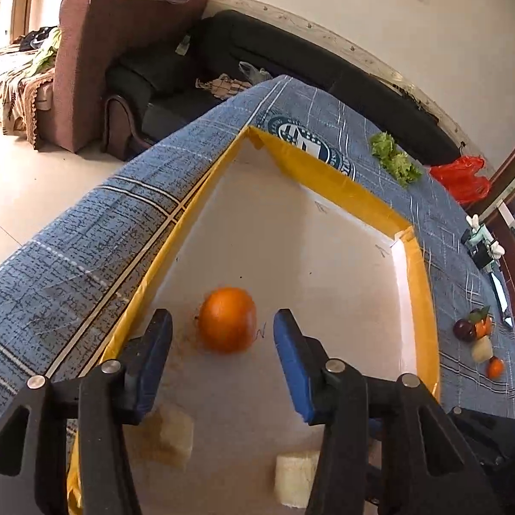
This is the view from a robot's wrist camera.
1. For someone standing behind the camera and looking the same way, is the blue checked cloth at pixel (54, 293) to their right or left?
left
2. Does the right half of the photo contain less or more of the blue checked cloth at pixel (54, 293) than the left half?
less
